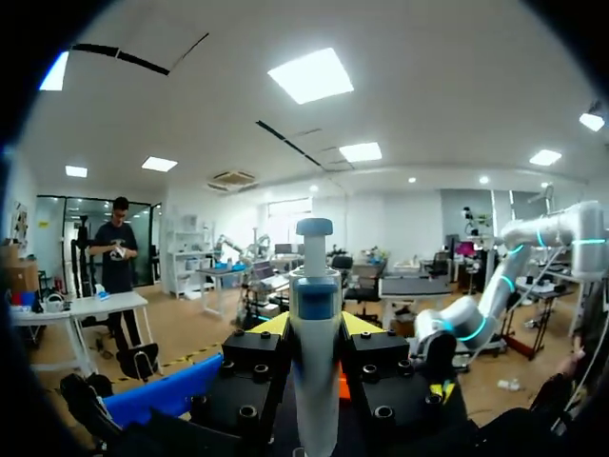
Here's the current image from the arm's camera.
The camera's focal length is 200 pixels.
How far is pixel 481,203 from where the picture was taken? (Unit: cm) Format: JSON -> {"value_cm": 401}
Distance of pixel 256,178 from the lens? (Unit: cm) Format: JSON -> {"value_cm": 418}
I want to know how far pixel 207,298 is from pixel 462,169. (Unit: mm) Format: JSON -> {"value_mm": 5852}
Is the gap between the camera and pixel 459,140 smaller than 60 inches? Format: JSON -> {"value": false}
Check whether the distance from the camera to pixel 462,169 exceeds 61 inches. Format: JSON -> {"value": true}
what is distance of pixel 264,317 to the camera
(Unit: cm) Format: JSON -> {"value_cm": 256}
